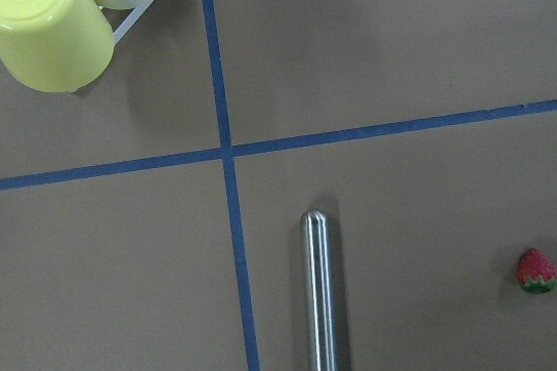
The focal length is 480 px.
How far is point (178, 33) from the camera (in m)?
0.425
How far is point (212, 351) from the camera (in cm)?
40.3
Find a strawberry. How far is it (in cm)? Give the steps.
Location: (536, 272)
Endpoints: (522, 286), (548, 260)
Apparent span = √((548 − 522)² + (286 − 260)²) = 37 px
Real span ≈ 3.0 cm
Distance from the camera = focal length × real span ÷ apparent span = 480 × 3.0 ÷ 37 = 38.9 cm
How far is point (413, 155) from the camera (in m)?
0.418
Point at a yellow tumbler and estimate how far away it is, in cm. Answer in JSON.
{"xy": [44, 26], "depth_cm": 27.3}
